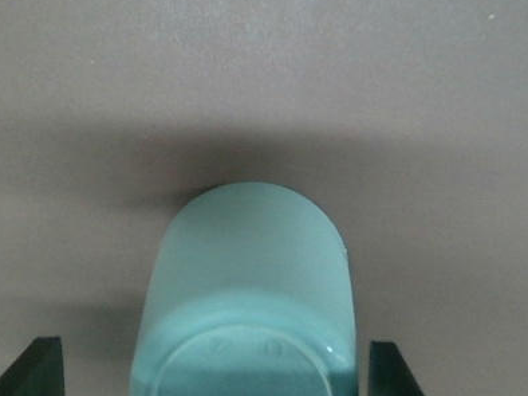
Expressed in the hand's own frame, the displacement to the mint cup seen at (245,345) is 0.8 cm to the right, 2.3 cm up and 4.3 cm back.
